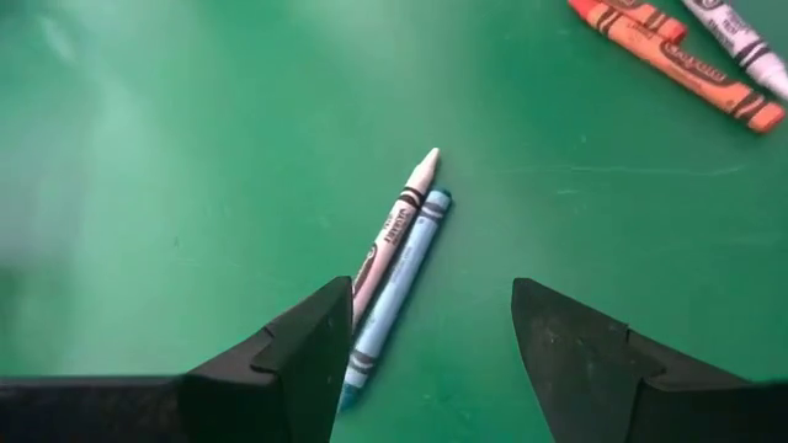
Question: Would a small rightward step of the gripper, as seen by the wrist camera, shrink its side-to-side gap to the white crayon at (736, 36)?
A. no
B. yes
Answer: B

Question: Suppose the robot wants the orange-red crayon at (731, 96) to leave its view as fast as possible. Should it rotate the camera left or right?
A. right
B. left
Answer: B

